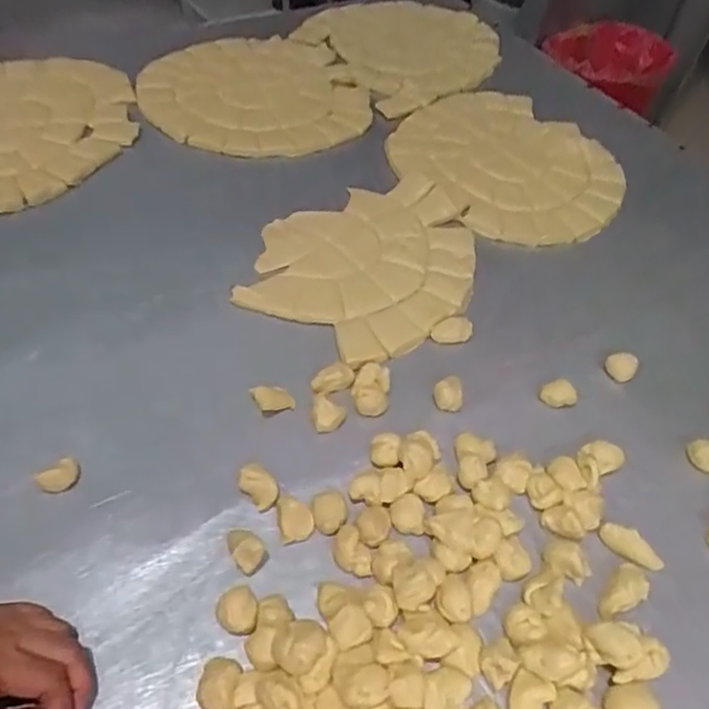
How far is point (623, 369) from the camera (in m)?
0.613
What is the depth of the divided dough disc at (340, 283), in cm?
69.3
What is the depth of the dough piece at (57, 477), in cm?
50.1
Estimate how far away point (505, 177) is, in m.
0.823
